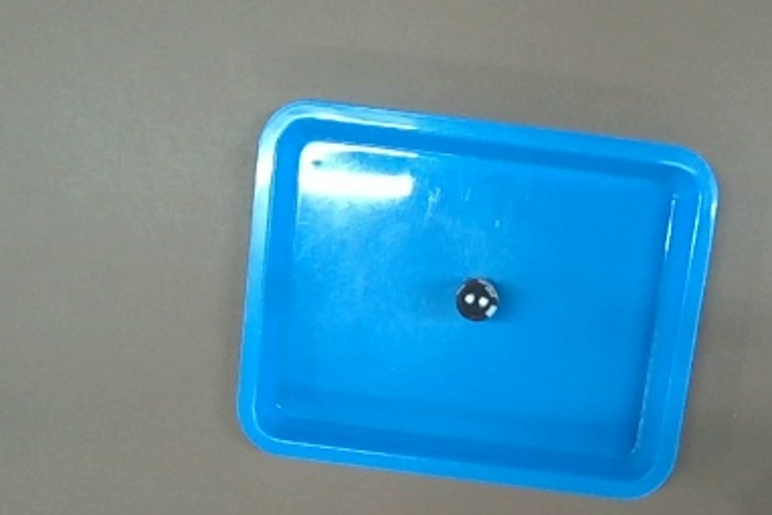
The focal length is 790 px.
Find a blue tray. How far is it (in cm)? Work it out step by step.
Position in the image: (380, 207)
Edge pixels: (249, 271), (696, 328)
Span in pixels = √((696 − 249)² + (328 − 271)²) = 451 px
Physical span ≈ 33.1 cm
Distance = focal length × physical span ÷ span in pixels = 790 × 33.1 ÷ 451 = 58.0 cm
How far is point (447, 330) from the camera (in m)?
0.606
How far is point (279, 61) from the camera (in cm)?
57.9
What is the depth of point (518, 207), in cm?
59.2
